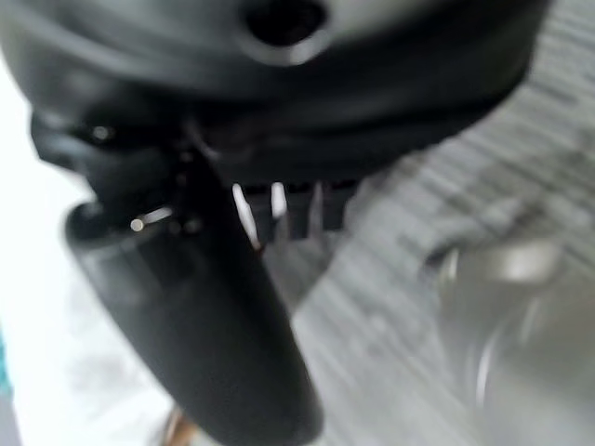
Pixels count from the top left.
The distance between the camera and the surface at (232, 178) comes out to eight centimetres.
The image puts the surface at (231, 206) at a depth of seven centimetres.
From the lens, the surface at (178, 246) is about six centimetres away.
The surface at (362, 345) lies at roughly sixty-six centimetres from the camera.
